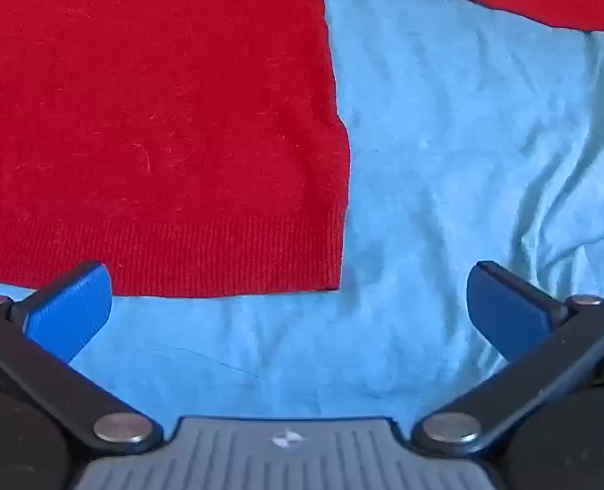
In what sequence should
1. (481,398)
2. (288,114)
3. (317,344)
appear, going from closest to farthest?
(481,398), (317,344), (288,114)

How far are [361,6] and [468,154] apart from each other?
190 mm

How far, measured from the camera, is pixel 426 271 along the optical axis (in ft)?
1.208

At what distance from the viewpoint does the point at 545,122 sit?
1.433 ft

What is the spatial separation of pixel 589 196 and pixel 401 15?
9.57 inches

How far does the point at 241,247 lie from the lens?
369 millimetres

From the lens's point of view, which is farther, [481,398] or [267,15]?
[267,15]

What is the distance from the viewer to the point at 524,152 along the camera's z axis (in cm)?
41.9

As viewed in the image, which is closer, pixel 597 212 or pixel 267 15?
pixel 597 212

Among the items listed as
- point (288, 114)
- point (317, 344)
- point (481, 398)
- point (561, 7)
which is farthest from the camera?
point (561, 7)

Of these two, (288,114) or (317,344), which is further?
(288,114)

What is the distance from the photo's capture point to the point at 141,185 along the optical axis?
386mm

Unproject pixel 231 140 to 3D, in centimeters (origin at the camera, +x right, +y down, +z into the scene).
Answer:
(-5.2, -7.8, 41.0)

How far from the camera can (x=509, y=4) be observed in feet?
1.664

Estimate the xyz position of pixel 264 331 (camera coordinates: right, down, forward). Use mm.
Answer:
(-23, 54, 344)

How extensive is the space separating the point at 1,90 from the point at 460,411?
47.1 cm

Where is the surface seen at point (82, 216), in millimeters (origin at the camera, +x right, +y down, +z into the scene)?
(-154, -16, 372)

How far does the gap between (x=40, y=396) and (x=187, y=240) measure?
0.307 m

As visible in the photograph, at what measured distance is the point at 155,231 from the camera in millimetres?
370

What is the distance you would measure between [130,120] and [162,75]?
2.06 inches

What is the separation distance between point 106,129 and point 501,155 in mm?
310

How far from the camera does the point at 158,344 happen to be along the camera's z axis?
1.098ft

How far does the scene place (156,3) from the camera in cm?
48.0
